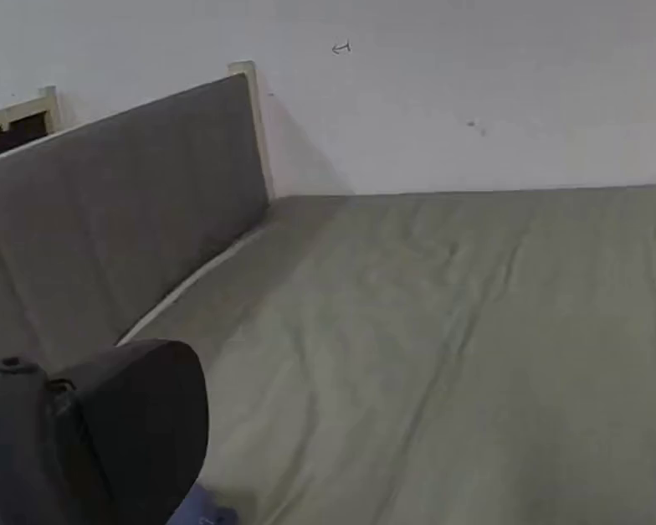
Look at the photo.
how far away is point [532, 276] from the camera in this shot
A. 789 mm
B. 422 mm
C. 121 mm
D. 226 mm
A
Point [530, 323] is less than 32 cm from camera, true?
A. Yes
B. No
B
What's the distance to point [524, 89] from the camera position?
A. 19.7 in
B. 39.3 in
B
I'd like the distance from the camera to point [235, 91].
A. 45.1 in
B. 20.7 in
A
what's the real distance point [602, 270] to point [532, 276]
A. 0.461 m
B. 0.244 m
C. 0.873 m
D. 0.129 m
D
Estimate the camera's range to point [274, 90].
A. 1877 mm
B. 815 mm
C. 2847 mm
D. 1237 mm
D
